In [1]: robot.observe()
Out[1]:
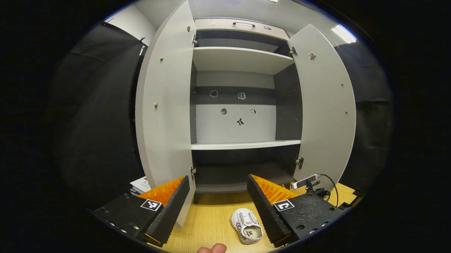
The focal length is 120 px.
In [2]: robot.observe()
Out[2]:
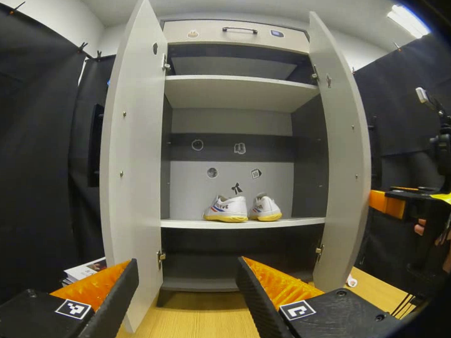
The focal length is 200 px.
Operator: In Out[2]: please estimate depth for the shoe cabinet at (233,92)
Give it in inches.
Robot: 26.2
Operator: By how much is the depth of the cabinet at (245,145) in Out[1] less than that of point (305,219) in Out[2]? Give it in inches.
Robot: 5.9
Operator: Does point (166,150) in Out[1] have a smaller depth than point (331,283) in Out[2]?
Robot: Yes.
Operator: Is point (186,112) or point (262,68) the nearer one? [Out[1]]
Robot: point (186,112)
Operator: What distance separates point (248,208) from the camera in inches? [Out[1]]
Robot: 16.2
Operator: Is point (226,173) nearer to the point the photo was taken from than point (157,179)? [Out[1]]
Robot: No.
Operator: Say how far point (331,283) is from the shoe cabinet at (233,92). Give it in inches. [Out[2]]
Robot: 30.3
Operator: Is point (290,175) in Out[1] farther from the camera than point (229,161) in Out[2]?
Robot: No.
